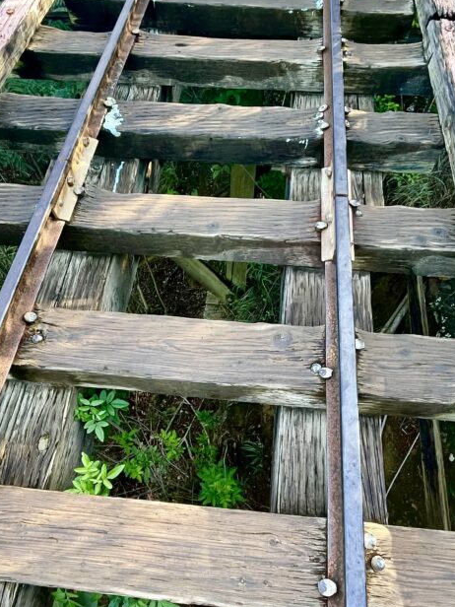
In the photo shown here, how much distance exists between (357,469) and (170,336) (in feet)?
2.63

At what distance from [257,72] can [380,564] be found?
2.53 m

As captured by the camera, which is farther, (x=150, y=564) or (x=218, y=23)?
(x=218, y=23)

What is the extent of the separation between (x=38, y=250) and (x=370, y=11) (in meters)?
2.51

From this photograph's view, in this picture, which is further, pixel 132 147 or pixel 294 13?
pixel 294 13

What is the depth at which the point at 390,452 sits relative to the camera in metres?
3.13

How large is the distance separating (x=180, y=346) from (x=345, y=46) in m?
2.09

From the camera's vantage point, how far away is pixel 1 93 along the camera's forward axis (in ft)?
9.38

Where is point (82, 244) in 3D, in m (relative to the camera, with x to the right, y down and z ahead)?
(-0.59, -0.23, 2.28)

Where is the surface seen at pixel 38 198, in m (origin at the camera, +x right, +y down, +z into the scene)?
(-0.79, -0.44, 2.36)

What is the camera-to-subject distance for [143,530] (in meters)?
1.53

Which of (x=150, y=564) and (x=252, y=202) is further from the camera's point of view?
(x=252, y=202)

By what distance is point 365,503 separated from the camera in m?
1.67

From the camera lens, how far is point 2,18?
2.87 metres

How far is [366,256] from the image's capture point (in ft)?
7.19

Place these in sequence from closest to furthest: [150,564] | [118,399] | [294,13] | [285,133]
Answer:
[150,564] → [118,399] → [285,133] → [294,13]

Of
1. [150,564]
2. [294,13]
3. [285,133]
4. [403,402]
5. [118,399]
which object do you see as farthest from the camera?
[294,13]

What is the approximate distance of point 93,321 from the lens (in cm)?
198

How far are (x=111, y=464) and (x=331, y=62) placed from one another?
2.19 meters

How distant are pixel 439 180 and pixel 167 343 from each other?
84.3 inches

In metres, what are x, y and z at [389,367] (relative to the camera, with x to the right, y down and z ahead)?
(0.53, 0.21, 1.83)

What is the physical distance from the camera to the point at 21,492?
1.60 m

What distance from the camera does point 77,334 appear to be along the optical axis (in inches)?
76.3
